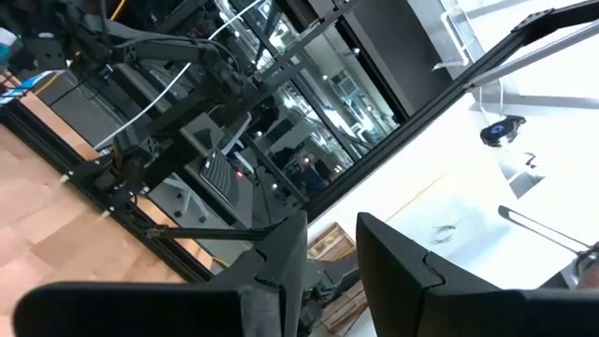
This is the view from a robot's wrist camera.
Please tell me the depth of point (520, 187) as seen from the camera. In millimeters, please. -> 3276mm
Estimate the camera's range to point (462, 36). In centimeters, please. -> 293.5cm
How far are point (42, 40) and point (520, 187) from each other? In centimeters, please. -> 398.1cm
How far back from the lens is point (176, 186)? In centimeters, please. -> 303.2cm
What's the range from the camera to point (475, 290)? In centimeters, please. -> 5.6cm
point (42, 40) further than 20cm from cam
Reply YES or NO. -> YES
